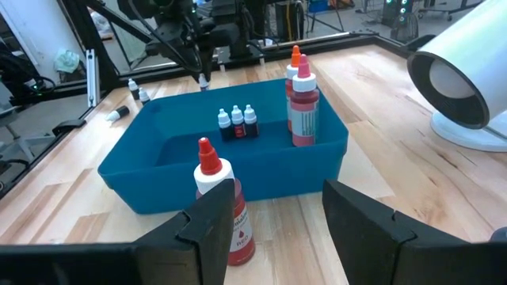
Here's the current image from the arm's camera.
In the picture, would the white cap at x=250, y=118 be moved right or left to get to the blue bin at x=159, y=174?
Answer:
left
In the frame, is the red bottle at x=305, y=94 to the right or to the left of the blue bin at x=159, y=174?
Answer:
right
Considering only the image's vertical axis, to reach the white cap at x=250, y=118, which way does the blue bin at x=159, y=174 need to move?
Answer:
up
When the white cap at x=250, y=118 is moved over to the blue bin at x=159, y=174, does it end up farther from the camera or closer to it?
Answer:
closer
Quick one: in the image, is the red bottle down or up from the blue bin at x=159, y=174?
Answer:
up
